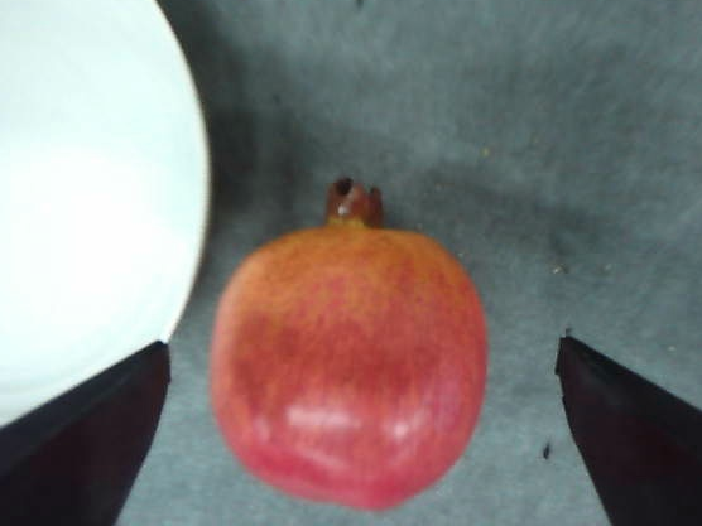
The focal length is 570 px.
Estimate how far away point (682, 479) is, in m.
0.083
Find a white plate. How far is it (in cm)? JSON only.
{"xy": [80, 153], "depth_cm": 20.5}
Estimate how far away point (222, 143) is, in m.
0.200
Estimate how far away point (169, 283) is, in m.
0.190
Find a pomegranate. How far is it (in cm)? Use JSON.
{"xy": [349, 350], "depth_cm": 12.8}
